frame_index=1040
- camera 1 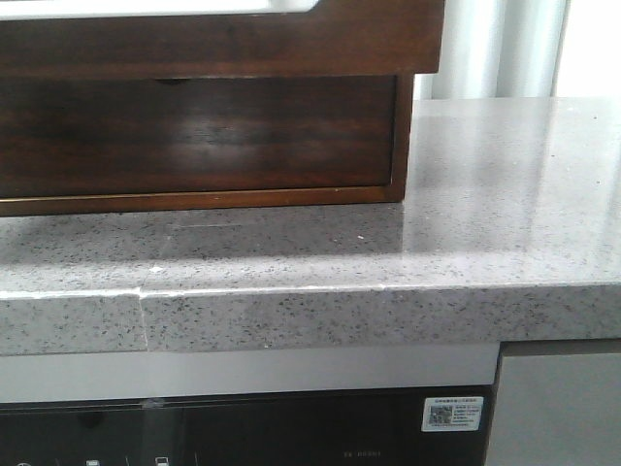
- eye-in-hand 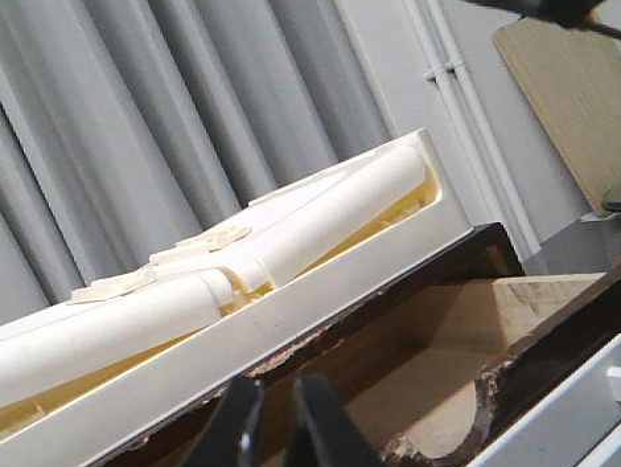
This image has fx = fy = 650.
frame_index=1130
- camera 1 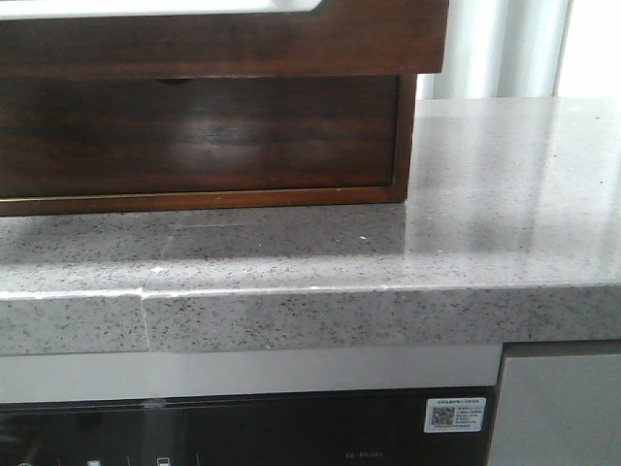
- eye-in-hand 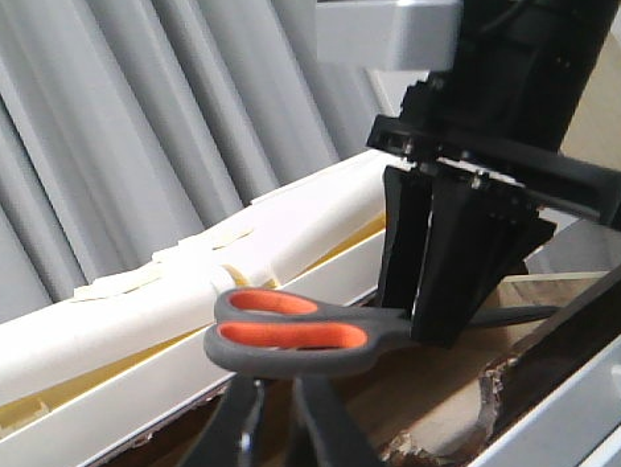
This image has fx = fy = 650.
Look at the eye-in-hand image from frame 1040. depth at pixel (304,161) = 1.04 m
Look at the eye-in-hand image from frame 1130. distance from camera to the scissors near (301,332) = 0.26 m
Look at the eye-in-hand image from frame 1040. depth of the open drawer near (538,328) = 0.27 m
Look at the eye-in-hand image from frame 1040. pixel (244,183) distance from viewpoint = 0.97 m
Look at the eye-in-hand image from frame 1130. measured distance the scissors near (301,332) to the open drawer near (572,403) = 0.11 m
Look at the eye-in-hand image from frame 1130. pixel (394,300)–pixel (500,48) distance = 0.12 m
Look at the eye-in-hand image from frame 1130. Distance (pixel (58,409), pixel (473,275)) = 0.19 m
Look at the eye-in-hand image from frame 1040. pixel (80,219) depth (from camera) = 0.82 m
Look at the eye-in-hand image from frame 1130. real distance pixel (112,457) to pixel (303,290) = 0.12 m
